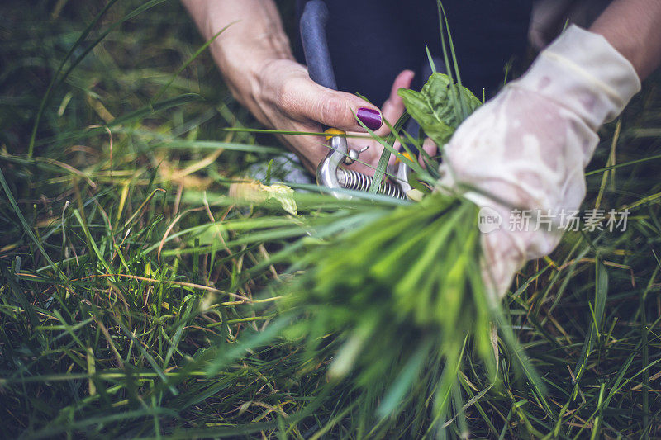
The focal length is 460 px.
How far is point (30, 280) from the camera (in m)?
0.320
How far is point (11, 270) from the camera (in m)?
0.319
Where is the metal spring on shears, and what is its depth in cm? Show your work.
Pixel: (366, 182)
Edge pixels: (337, 175), (406, 196)
Size in pixels = √((406 − 337)² + (196 − 175)²) = 72 px
Actual size ≈ 4.8 cm
Distance = focal length × actual size ÷ size in pixels = 460 × 4.8 ÷ 72 = 30.7 cm
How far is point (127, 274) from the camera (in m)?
0.326
